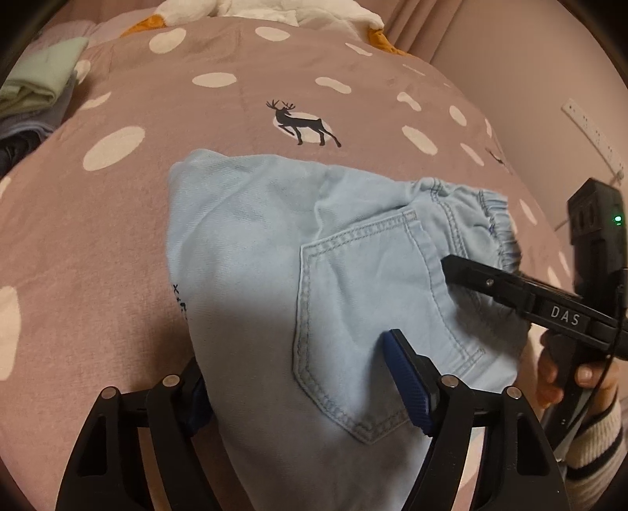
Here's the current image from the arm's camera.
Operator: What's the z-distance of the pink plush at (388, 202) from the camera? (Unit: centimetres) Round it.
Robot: not visible
Operator: Determine whether the spot at (336, 441) is located at a distance greater than 20 cm from the camera.
Robot: no
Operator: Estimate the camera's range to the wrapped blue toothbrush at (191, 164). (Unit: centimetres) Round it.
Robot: no wrapped blue toothbrush visible
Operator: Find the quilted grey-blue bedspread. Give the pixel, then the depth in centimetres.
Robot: not found
Operator: Checking: how far is the spotted bedspread at (118, 244) from my camera right now? (Unit: centimetres) Round it.
Robot: 11 cm
